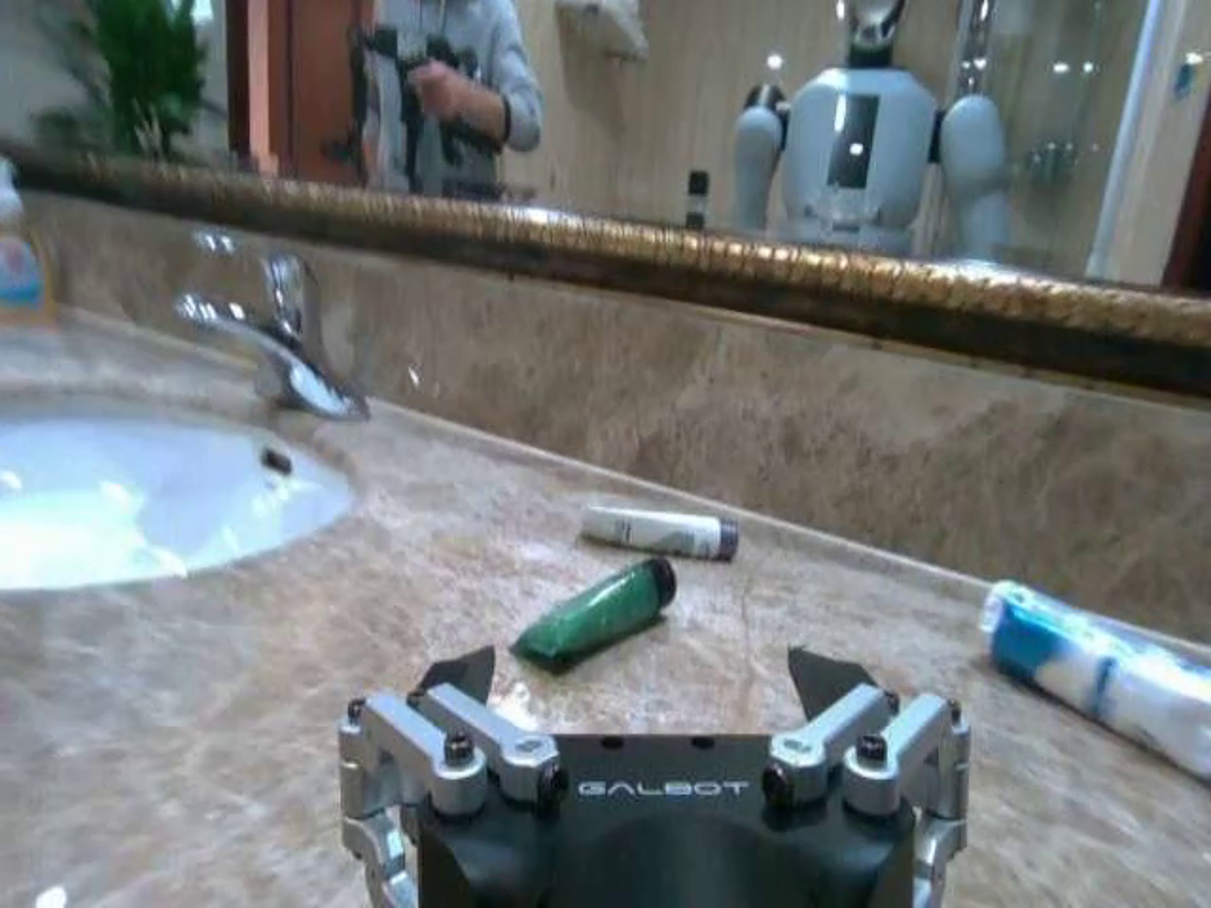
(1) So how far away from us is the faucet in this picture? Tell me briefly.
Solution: 62.2 cm.
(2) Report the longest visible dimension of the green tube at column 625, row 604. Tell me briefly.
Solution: 9.6 cm, roughly.
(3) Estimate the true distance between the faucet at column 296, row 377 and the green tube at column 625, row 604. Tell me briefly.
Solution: I'd say 45.3 cm.
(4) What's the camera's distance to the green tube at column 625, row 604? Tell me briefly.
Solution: 33.5 cm from the camera.
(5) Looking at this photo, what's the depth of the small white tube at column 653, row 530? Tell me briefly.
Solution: About 44.3 cm from the camera.
